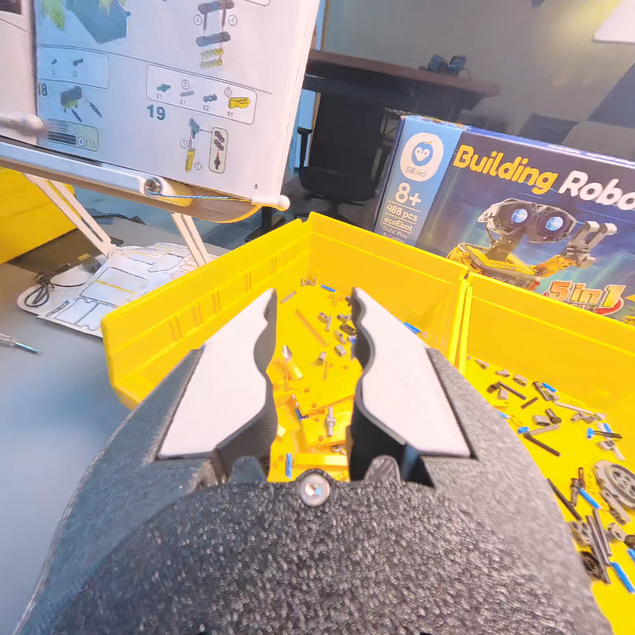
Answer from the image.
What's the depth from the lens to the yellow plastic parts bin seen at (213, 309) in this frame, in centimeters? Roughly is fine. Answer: 25 centimeters.
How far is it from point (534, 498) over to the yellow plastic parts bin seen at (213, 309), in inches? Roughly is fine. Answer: 10 inches.
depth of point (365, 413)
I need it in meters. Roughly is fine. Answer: 0.07 meters.
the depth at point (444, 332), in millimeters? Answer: 235 millimeters.
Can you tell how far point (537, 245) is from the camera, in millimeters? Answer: 269 millimeters.
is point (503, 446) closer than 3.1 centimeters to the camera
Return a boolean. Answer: False
